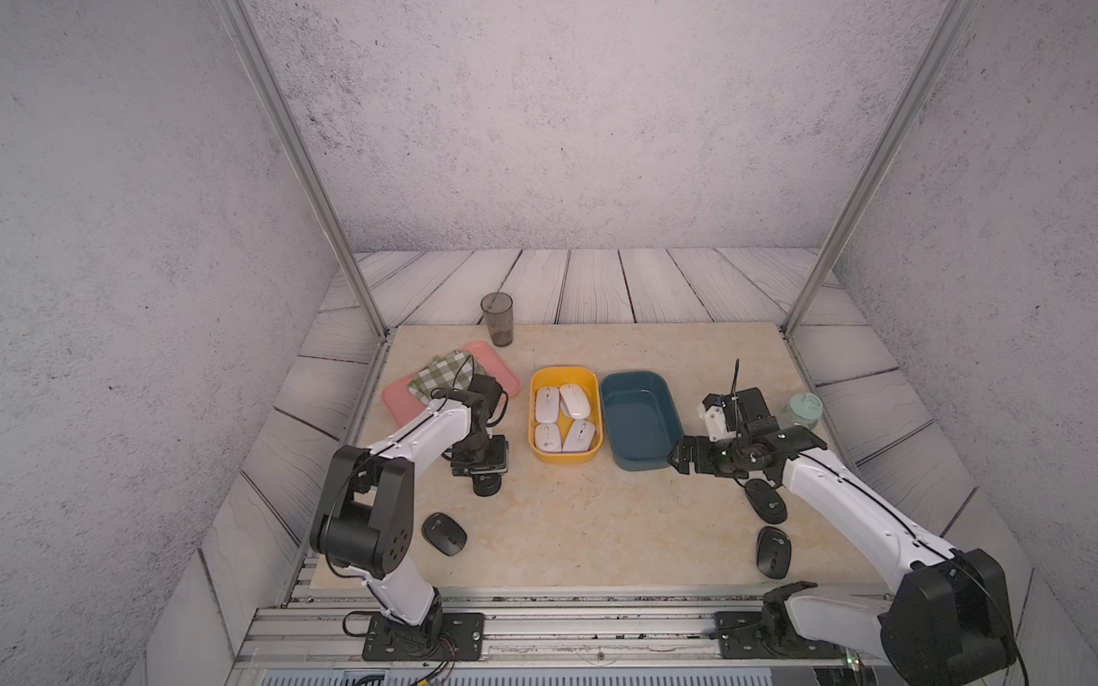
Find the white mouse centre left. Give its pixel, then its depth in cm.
(546, 398), 105.0 cm
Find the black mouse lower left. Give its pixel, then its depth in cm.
(439, 530), 84.9 cm
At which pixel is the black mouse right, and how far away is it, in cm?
(773, 546), 82.4 cm
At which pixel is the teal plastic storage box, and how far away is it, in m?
(638, 423), 1.172 m
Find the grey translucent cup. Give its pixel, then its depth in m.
(498, 307), 1.180 m
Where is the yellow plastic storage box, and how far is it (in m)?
(586, 378), 1.050 m
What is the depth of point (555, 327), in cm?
125.9
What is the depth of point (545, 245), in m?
1.080
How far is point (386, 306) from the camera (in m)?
1.219
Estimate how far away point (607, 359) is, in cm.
117.5
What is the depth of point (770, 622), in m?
0.661
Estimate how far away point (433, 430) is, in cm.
58.4
